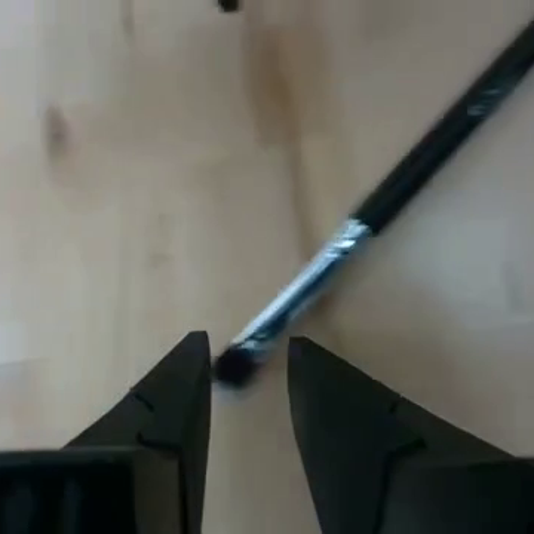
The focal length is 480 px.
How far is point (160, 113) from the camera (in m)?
0.14
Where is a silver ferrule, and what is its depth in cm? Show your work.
Pixel: (257, 338)
Endpoints: (246, 349), (364, 226)
Size in pixels = sqrt((364 - 246)^2 + (349 - 226)^2) = 170 px
True size: about 4.1 cm
Depth = focal length * true size / size in pixels = 480 * 4.1 / 170 = 11.6 cm
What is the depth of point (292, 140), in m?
0.12
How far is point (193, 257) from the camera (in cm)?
12.8
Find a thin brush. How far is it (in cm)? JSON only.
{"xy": [238, 364], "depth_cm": 12.0}
